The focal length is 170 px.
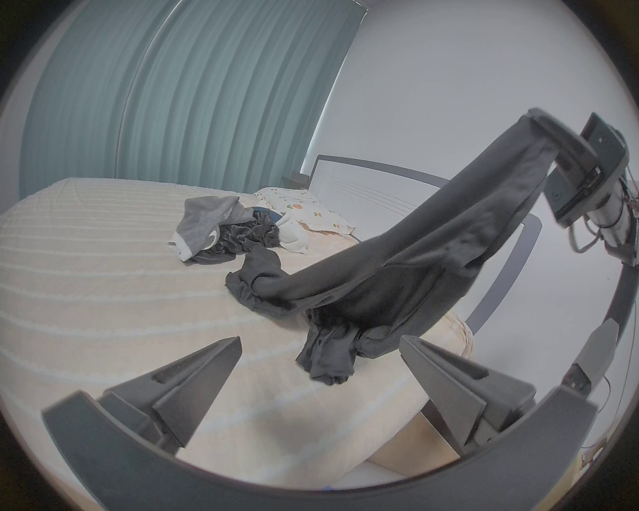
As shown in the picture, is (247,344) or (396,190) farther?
(396,190)

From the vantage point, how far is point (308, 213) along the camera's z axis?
0.87 meters

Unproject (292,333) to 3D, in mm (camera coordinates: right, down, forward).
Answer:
(-50, 144, 302)

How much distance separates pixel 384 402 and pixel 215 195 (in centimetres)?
120.6

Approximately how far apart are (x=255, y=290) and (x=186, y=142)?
5.073 feet

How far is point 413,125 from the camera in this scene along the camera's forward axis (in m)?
0.67

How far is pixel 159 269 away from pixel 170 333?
0.18m

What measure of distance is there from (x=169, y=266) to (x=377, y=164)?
0.99 m

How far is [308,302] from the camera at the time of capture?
246mm

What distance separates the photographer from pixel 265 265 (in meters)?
0.37

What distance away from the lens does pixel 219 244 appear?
416 mm

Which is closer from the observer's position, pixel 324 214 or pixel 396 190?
pixel 396 190

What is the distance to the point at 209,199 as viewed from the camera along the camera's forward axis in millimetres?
448

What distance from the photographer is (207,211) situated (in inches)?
17.00

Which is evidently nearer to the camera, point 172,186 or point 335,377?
point 335,377

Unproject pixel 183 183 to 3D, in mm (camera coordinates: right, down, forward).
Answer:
(-1167, -623, 1187)

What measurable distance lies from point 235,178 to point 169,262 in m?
1.36

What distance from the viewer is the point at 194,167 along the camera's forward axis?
1.18 metres

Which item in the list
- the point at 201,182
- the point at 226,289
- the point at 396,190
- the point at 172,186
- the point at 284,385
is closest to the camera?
the point at 284,385

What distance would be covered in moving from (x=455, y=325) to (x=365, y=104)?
1373 millimetres

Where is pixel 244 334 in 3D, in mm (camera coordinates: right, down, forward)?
(-126, 134, 264)

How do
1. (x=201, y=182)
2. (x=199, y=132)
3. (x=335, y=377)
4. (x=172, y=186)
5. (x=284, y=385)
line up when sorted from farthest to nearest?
(x=201, y=182)
(x=199, y=132)
(x=172, y=186)
(x=335, y=377)
(x=284, y=385)

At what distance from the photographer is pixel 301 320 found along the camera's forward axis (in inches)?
13.25
